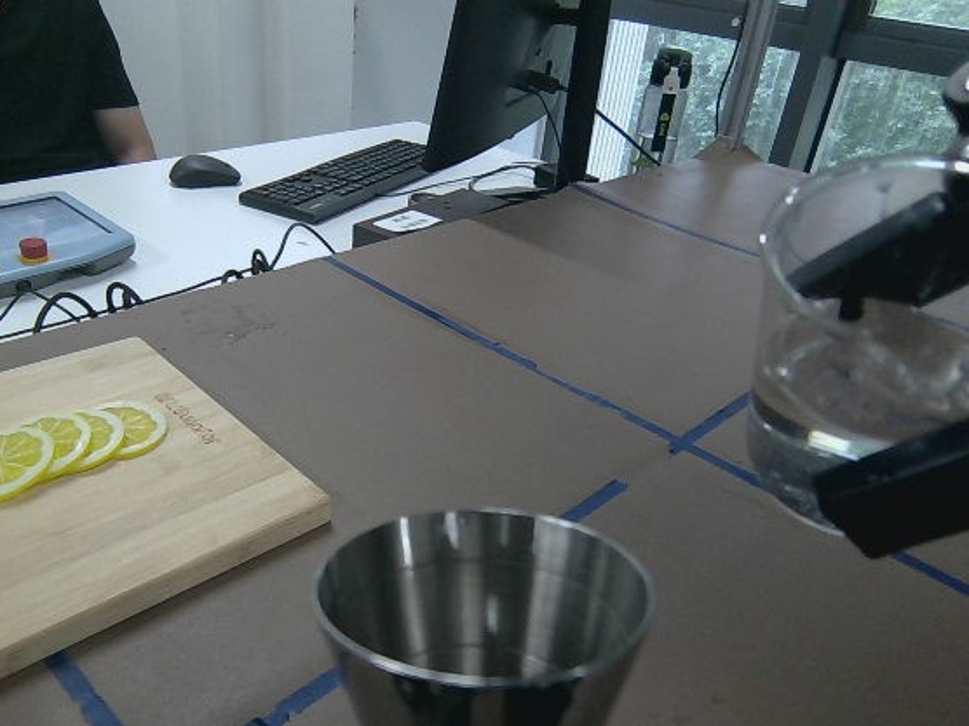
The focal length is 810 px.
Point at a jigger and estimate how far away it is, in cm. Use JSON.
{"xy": [487, 631], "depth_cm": 14.7}
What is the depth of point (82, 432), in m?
0.468
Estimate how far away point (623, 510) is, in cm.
49.0
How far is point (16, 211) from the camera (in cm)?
103.4
